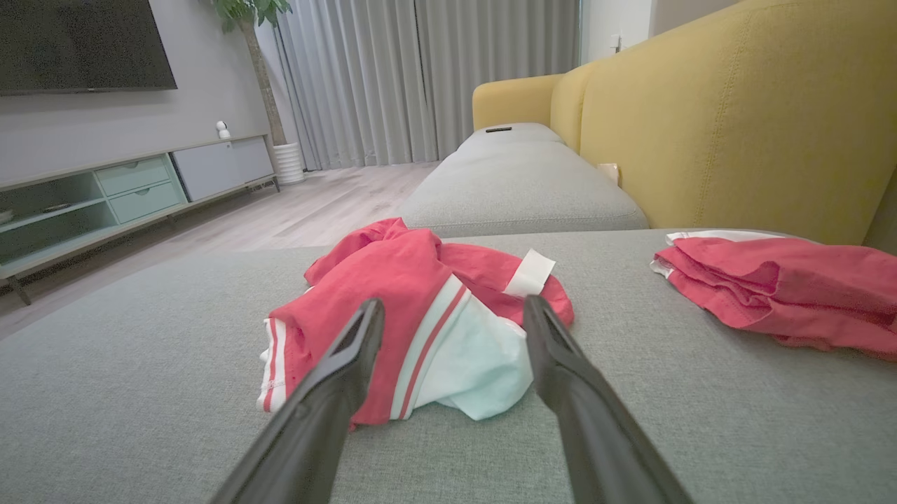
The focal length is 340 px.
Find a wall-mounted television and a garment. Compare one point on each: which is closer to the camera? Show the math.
Wall-mounted television: pixel (79, 44), depth ≈ 174.0 cm
Garment: pixel (453, 359), depth ≈ 20.6 cm
Comparison: 20.6 < 174.0
Closer to the camera: garment
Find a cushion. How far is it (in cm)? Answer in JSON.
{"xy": [512, 187], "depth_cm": 77.8}
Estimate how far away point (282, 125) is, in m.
3.486
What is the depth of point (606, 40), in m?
2.205
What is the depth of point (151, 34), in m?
2.147
